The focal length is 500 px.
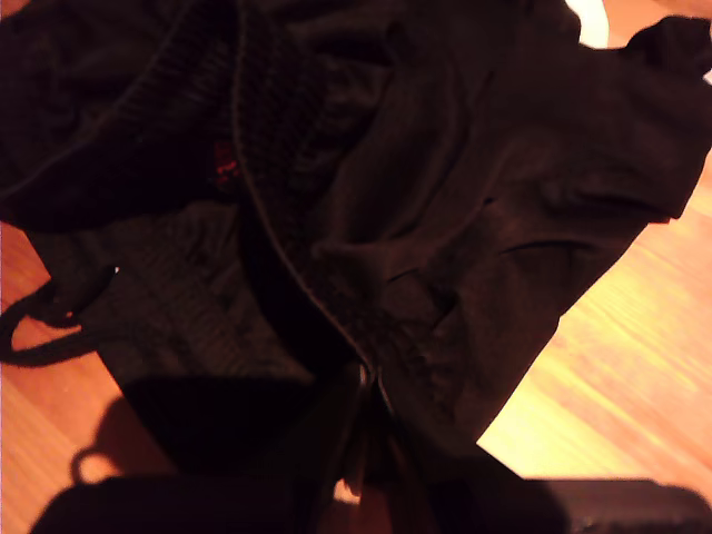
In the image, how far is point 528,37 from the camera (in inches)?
10.76

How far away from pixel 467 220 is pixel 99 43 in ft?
0.655

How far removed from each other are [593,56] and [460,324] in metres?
0.170

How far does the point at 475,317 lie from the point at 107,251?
6.45 inches

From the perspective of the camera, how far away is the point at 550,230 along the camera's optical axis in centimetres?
24.5

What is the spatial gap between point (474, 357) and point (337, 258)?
73mm

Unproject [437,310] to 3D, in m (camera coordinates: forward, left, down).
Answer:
(0.225, -0.033, 0.020)

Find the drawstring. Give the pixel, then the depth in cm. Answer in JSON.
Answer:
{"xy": [43, 328], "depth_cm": 23.0}

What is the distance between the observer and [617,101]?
0.268 meters

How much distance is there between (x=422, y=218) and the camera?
238 millimetres

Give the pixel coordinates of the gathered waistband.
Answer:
[261,100]

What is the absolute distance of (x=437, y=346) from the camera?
21.5 cm

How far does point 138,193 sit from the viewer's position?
0.749 ft

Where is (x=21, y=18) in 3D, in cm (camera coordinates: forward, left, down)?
(25.3, 17.1, -12.5)

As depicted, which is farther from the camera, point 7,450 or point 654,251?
point 654,251

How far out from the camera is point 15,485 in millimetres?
203

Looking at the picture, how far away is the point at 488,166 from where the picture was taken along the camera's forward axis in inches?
9.80
